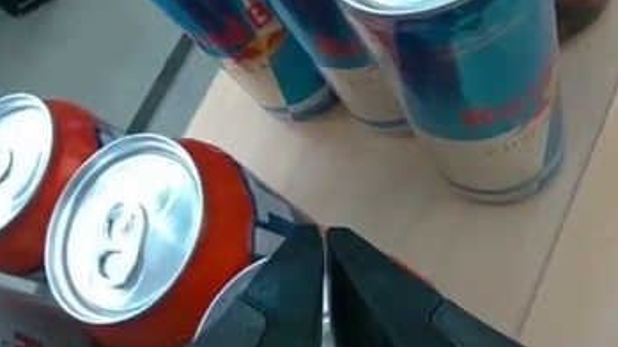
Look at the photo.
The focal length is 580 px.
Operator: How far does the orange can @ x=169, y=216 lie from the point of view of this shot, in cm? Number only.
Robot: 15.3
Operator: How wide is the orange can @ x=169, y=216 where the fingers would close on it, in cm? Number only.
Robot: 6.0
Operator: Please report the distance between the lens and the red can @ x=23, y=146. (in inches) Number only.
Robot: 7.6
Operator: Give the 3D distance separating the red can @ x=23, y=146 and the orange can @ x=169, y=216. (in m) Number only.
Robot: 0.071
